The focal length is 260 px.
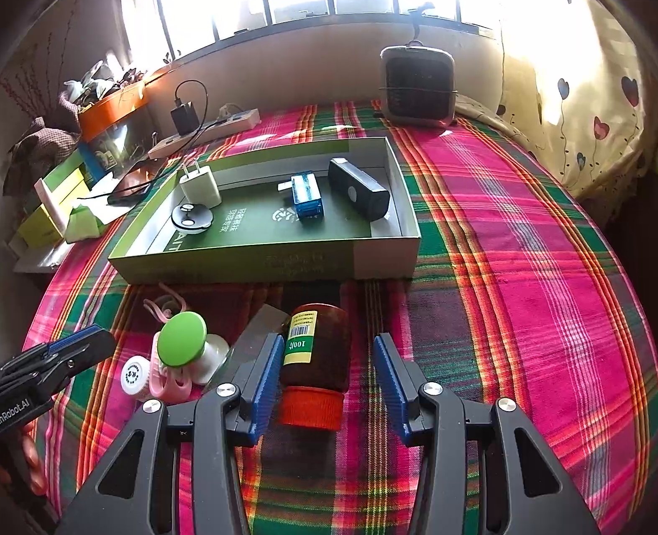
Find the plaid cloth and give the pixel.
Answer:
[516,288]

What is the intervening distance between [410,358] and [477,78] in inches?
24.44

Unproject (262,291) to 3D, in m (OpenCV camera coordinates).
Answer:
(-0.044, 0.016, 0.165)

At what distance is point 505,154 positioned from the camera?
0.276 meters

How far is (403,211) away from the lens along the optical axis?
0.177 meters

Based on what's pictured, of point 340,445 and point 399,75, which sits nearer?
point 340,445

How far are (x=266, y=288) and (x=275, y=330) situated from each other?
0.039 m

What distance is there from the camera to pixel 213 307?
0.528ft

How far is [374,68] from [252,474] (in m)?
0.647

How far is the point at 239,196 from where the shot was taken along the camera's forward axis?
0.807ft

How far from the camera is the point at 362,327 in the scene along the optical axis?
0.141 metres

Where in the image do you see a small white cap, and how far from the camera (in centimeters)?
(136, 374), 11.2 centimeters

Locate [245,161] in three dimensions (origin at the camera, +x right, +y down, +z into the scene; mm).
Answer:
(-89, -114, 248)

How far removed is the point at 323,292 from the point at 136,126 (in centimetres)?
72.0

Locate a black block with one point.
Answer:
(359, 189)

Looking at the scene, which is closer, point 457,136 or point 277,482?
point 277,482

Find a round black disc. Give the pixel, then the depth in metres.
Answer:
(191, 214), 0.205 metres

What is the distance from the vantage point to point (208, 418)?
60 mm

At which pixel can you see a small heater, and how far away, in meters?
(418,85), 0.289 meters

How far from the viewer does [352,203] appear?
20.3cm

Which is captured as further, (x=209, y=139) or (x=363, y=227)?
(x=209, y=139)

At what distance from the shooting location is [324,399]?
9.5 centimetres

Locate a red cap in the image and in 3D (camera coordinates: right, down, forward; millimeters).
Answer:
(312,409), at (-7, 57, 92)
